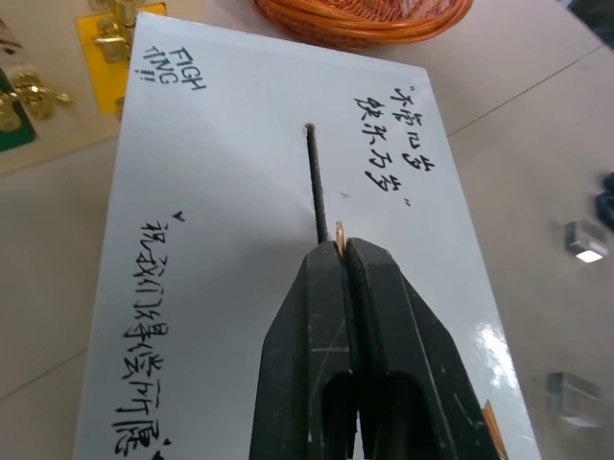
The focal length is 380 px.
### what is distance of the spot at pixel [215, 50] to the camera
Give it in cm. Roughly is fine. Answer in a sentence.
The distance between the camera and the spot at pixel [215, 50] comes out to 15 cm.

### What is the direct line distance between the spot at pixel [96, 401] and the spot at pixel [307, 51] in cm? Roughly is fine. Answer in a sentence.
The vector from the spot at pixel [96, 401] to the spot at pixel [307, 51] has a length of 15 cm.

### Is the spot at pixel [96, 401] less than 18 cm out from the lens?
Yes

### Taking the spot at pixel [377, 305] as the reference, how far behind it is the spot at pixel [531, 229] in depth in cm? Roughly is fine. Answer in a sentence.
The range offset of the spot at pixel [531, 229] beyond the spot at pixel [377, 305] is 27 cm.

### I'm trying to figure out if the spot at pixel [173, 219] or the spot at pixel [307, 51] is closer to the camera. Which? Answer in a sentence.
In this photo, of the spot at pixel [173, 219] and the spot at pixel [307, 51], the one closer to the camera is the spot at pixel [173, 219].

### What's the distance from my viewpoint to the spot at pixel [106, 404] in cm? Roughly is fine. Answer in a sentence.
The spot at pixel [106, 404] has a depth from the camera of 9 cm.

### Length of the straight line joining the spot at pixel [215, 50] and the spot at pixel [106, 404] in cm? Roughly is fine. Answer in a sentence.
The real-world distance between the spot at pixel [215, 50] and the spot at pixel [106, 404] is approximately 13 cm.

